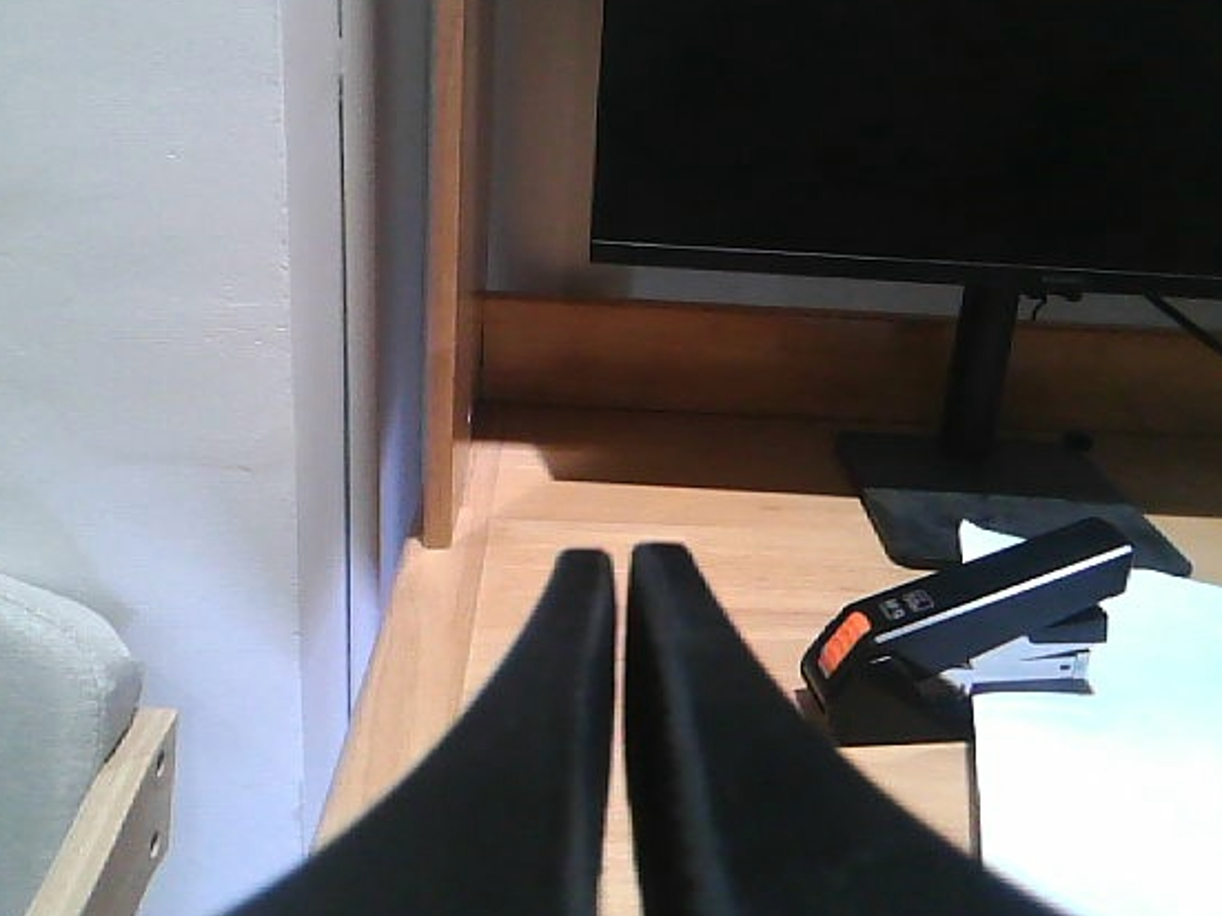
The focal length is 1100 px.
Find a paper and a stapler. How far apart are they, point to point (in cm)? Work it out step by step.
Paper: at (1174, 795), depth ≈ 44.6 cm
Stapler: at (1012, 617), depth ≈ 47.8 cm
Difference in the image plane ≈ 8.2 cm
Depth difference = 47.8 − 44.6 = 3.2 cm
Distance = √(difference in the image plane² + depth difference²) = √(8.2² + 3.2²) = 8.8 cm
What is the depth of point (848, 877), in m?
0.062
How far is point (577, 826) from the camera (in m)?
0.069
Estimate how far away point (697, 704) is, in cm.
8.4
